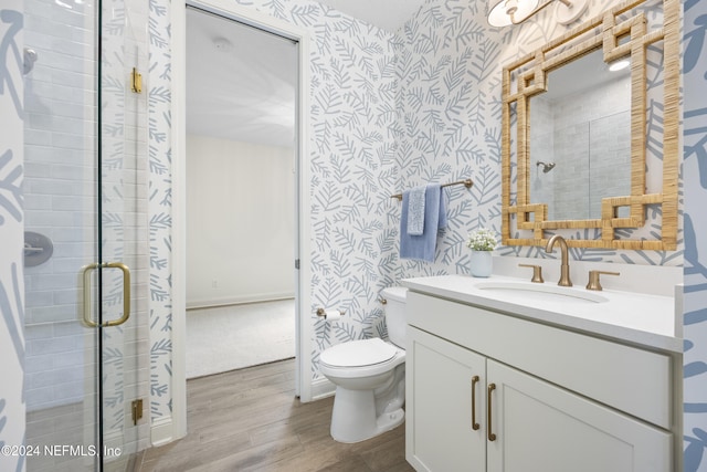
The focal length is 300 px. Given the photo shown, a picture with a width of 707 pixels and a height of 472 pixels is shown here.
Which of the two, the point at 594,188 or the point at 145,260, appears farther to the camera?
the point at 145,260

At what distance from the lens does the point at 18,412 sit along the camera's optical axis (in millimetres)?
344

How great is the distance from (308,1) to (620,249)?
7.10ft

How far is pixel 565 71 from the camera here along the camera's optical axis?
124cm

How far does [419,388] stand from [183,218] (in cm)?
141

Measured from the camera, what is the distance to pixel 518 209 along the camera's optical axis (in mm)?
1370

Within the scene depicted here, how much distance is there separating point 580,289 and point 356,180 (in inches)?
55.0

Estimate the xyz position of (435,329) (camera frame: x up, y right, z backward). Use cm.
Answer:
(-37, 32, -115)

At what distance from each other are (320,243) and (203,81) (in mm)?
2093

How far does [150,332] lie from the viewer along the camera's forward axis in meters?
1.49

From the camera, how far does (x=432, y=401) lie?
3.78 feet

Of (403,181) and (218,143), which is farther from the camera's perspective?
(218,143)

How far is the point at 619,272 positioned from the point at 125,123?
6.80 ft

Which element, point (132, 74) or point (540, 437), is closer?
point (540, 437)

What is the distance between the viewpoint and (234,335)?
10.1ft

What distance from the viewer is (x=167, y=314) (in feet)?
5.00

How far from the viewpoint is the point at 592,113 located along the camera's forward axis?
1.16 m

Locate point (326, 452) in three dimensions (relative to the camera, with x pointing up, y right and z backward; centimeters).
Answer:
(-105, -13, -144)

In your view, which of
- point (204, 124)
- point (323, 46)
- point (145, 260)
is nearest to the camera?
point (145, 260)

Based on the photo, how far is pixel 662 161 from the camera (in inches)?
38.0

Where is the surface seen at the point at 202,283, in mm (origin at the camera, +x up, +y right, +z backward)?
(-677, -2148, -4211)

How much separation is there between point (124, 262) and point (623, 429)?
1725 mm

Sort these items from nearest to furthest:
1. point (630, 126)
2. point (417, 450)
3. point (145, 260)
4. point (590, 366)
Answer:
1. point (590, 366)
2. point (630, 126)
3. point (417, 450)
4. point (145, 260)
